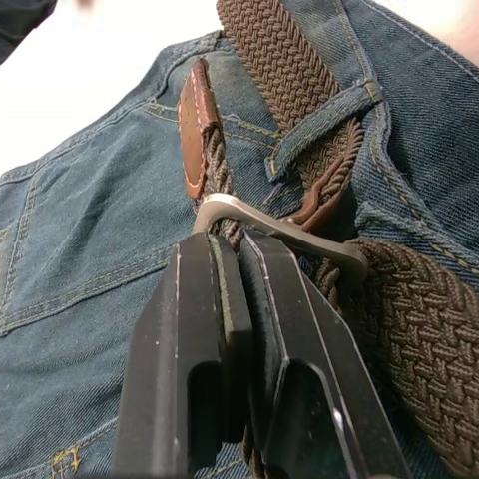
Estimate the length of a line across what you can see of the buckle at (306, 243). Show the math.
Real size ≈ 4.6 cm
Endpoints: (198, 209), (367, 263)
Size in pixels = sqrt((367 - 198)^2 + (263 - 209)^2) = 177 px
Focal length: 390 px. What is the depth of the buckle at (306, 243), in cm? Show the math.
Depth = focal length * real size / size in pixels = 390 * 4.6 / 177 = 10.1 cm
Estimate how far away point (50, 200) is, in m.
0.31
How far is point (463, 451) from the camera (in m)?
0.08
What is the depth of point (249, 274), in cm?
7.4
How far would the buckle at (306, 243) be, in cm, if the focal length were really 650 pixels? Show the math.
Depth = focal length * real size / size in pixels = 650 * 4.6 / 177 = 16.9 cm
